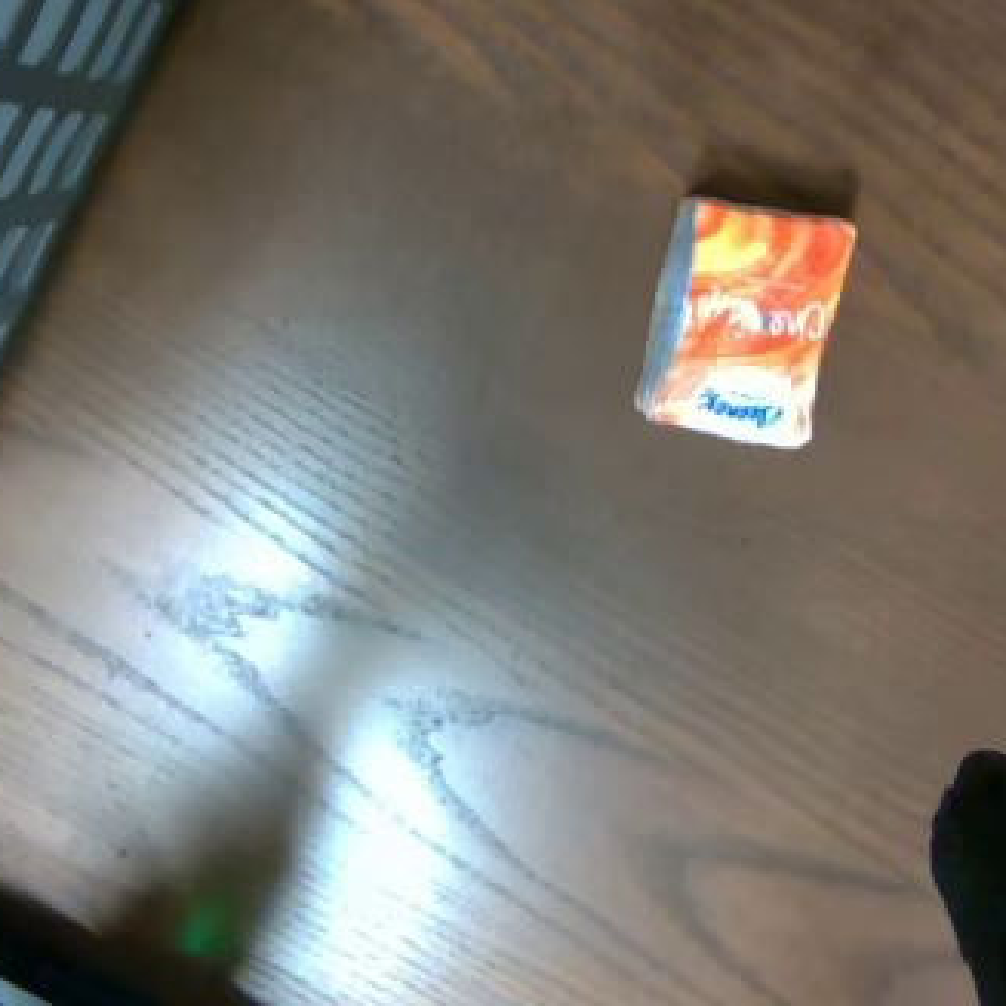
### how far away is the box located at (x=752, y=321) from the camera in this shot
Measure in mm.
I'd say 318 mm.

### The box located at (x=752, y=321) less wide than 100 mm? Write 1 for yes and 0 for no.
1

